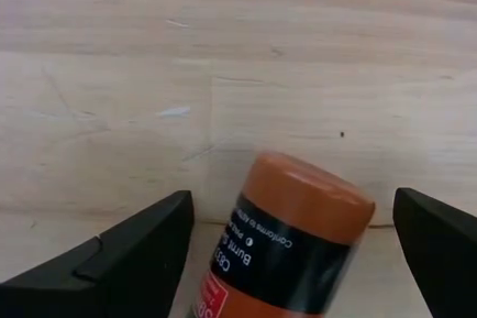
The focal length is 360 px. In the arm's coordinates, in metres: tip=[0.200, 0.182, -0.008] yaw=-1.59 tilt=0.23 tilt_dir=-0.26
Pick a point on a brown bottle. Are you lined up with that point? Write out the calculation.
Brown bottle: at (286, 250)
Where the gripper would land: (302, 208)
Gap right in the picture ≈ -0.008 m
Gap up in the picture ≈ -0.003 m
Picture right, in the arm's axes = (cos(yaw), sin(yaw)) = (cos(-1.59), sin(-1.59)) = (-0.019, -1.000)
Picture up, in the arm's axes = (-sin(yaw), cos(yaw)) = (1.000, -0.019)
Move = gap right * picture right + gap up * picture up = -0.008 * (-0.019, -1.000) + (-0.003) * (1.000, -0.019) = (-0.003, 0.008) m
New position = tip + move = (0.200, 0.182) + (-0.003, 0.008) = (0.197, 0.190) m
Distance to move = sqrt((-0.003)^2 + 0.008^2) = 0.009 m
Lined up (within 0.02 m)? 0.009 < 0.02, so yes
